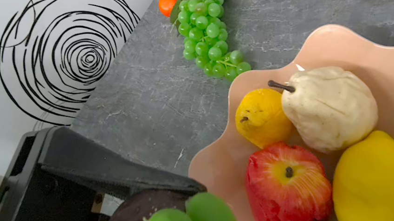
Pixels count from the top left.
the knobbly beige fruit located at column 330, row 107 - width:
2.4 in.
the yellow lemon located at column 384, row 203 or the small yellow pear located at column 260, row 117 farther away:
The small yellow pear.
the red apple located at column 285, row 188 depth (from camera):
9.1 in.
